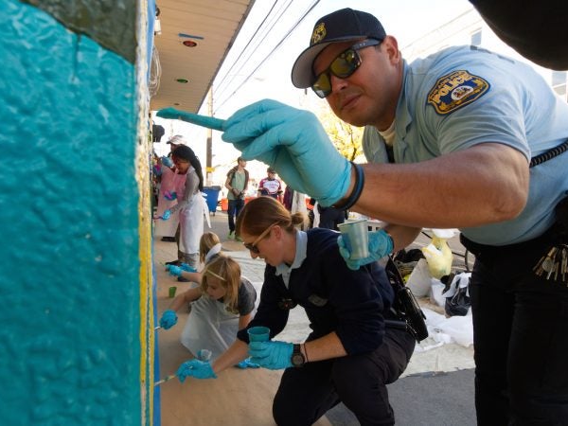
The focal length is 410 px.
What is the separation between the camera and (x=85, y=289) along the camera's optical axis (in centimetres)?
37

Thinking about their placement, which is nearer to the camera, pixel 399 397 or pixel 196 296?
pixel 399 397

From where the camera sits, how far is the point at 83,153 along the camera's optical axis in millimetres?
358

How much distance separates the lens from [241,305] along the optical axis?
2760 millimetres

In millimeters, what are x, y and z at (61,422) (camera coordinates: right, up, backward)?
(-214, -201, -384)

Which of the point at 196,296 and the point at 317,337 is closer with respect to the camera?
the point at 317,337

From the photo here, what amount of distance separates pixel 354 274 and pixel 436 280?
2548 mm

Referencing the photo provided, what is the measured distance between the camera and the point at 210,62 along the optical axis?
5.26m

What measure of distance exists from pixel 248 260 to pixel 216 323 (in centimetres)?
291

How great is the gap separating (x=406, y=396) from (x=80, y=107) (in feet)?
8.12

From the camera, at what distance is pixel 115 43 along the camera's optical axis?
1.17 ft

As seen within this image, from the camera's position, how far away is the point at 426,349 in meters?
2.95

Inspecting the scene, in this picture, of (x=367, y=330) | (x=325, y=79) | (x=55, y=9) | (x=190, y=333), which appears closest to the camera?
(x=55, y=9)

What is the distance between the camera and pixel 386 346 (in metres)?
1.82

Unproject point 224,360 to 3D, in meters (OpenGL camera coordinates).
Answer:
(-0.29, -0.72, -2.00)

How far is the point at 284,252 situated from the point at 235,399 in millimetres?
985

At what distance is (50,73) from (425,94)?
94cm

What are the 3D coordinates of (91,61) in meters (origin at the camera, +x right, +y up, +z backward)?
(-0.17, 0.13, -0.35)

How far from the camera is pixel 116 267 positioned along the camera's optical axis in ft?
1.24

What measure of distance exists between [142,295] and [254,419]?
1.96 m

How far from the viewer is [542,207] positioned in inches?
45.5

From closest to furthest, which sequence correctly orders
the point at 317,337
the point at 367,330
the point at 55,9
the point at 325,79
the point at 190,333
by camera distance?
the point at 55,9, the point at 325,79, the point at 367,330, the point at 317,337, the point at 190,333

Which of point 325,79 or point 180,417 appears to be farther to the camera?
point 180,417
